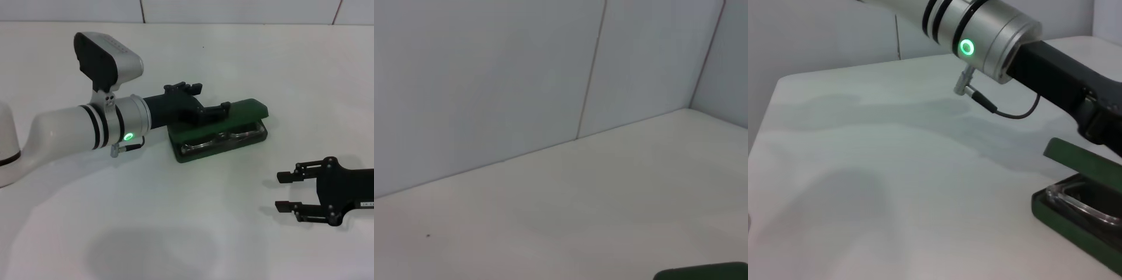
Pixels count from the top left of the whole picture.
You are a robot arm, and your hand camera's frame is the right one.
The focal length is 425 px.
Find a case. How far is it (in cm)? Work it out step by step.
Pixel: (1074, 223)
Endpoints: (1074, 243), (1111, 161)
Size in pixels = sqrt((1111 - 1074)^2 + (243 - 161)^2) = 90 px
Physical size ≈ 6.8 cm
Distance = focal length * physical size / size in pixels = 425 * 6.8 / 90 = 32.1 cm
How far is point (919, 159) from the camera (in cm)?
44.6
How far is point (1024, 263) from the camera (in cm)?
29.3
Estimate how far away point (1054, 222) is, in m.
0.322
